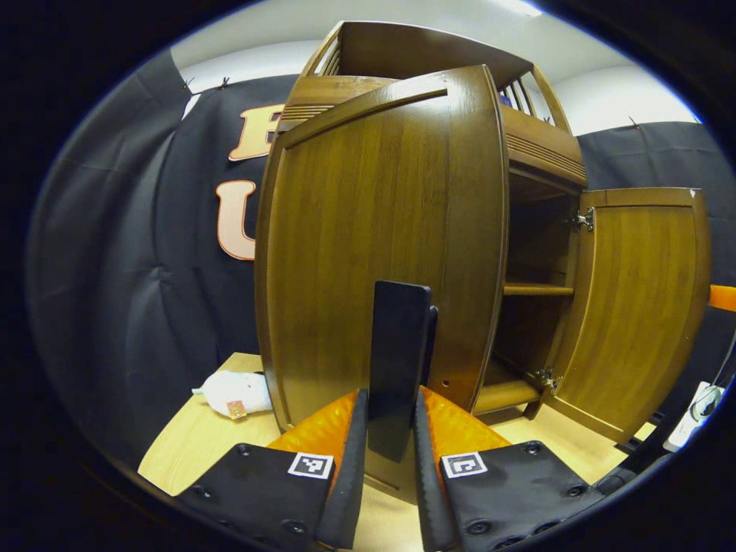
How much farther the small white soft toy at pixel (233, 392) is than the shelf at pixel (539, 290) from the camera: 83 millimetres.
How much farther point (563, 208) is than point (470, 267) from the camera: 230 millimetres.
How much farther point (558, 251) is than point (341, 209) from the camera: 183 millimetres.
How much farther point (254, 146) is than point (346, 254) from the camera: 530 millimetres.
